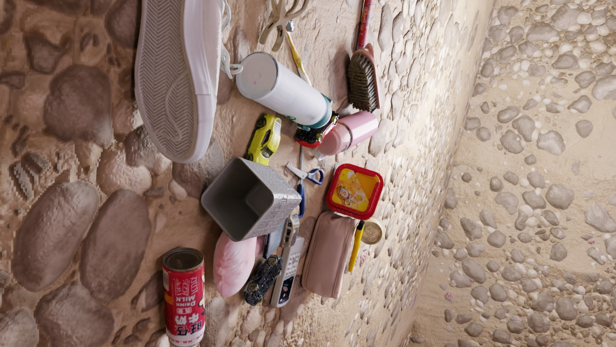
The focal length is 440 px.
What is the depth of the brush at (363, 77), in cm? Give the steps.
Edges: (366, 44), (372, 112)
Physical size parallel to the image plane ≈ 14.7 cm
Size in the image = √((372 − 366)² + (112 − 44)²) = 68 px
Depth = focal length × physical size ÷ size in the image = 440 × 14.7 ÷ 68 = 95.1 cm
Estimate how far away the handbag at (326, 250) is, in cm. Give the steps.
Edges: (339, 214), (318, 295)
Physical size parallel to the image plane ≈ 20.6 cm
Size in the image = √((339 − 318)² + (295 − 214)²) = 84 px
Depth = focal length × physical size ÷ size in the image = 440 × 20.6 ÷ 84 = 107.9 cm
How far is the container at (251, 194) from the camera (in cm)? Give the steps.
Edges: (223, 168), (279, 225)
Physical size parallel to the image plane ≈ 11.8 cm
Size in the image = √((279 − 223)² + (225 − 168)²) = 80 px
Depth = focal length × physical size ÷ size in the image = 440 × 11.8 ÷ 80 = 64.9 cm
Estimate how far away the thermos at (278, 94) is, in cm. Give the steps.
Edges: (240, 62), (324, 125)
Physical size parallel to the image plane ≈ 16.7 cm
Size in the image = √((324 − 240)² + (125 − 62)²) = 105 px
Depth = focal length × physical size ÷ size in the image = 440 × 16.7 ÷ 105 = 70.0 cm
